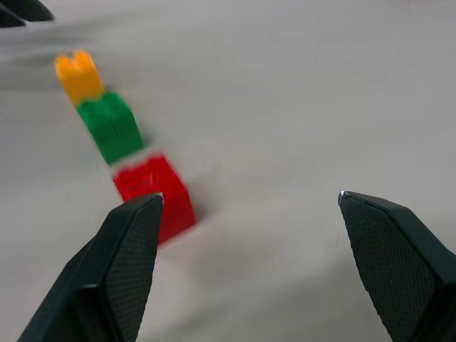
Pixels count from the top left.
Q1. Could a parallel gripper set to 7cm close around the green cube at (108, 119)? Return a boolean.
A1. true

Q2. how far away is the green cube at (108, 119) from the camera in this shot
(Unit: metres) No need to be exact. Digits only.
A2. 0.18

